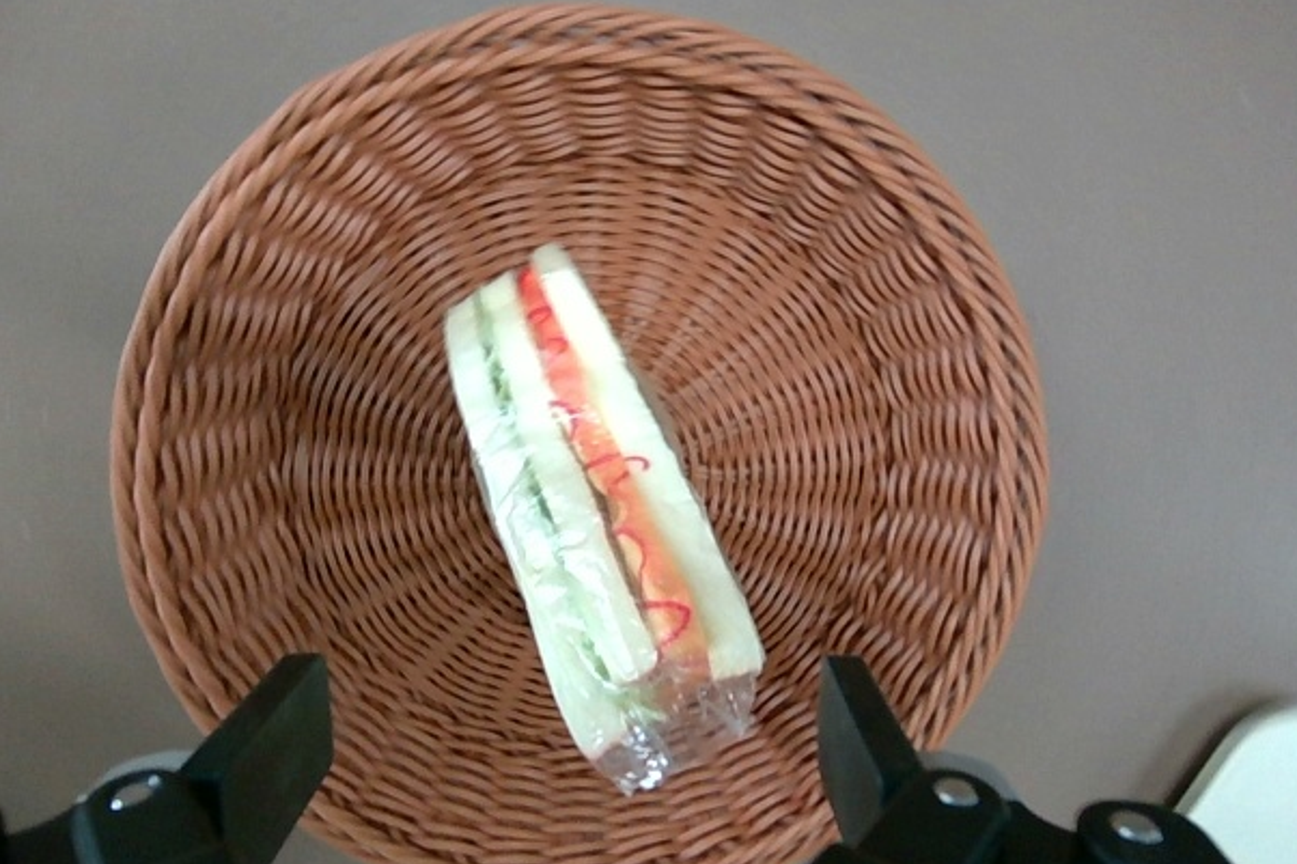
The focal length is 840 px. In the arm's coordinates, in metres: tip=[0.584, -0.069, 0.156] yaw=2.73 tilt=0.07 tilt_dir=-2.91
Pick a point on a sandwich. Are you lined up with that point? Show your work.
Sandwich: at (597, 524)
Going straight down, the gripper lands at: (583, 595)
Gap right in the picture ≈ 0.004 m
Gap up in the picture ≈ 0.015 m
Picture right, in the arm's axes = (cos(yaw), sin(yaw)) = (cos(2.73), sin(2.73)) = (-0.916, 0.400)
Picture up, in the arm's axes = (-sin(yaw), cos(yaw)) = (-0.400, -0.916)
Move = gap right × picture right + gap up × picture up = 0.004 × (-0.916, 0.400) + 0.015 × (-0.400, -0.916) = (-0.010, -0.012) m
Goal = tip + move = (0.584, -0.069) + (-0.010, -0.012) = (0.574, -0.081) m
Length of the move = √((-0.010)² + (-0.012)²) = 0.016 m
Lined up (within 0.02 m)? 0.016 < 0.02, so yes
